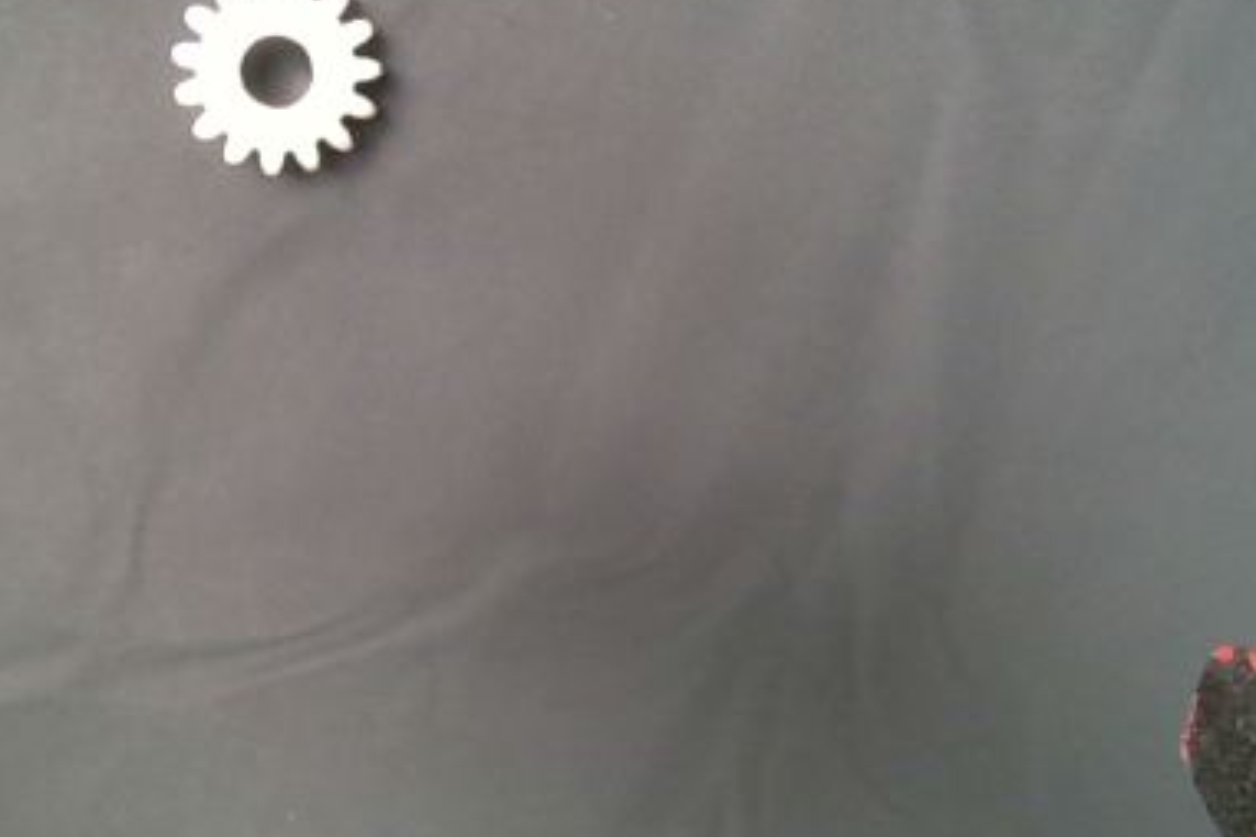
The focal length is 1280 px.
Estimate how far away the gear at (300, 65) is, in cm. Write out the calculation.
True size ≈ 3.8 cm
Edges: (187, 75), (374, 60)
Size in pixels = √((374 − 187)² + (75 − 60)²) = 188 px
Depth = focal length × true size ÷ size in pixels = 1280 × 3.8 ÷ 188 = 25.9 cm
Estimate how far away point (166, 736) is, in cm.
31.7
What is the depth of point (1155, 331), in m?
0.297
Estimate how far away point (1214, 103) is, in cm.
28.5
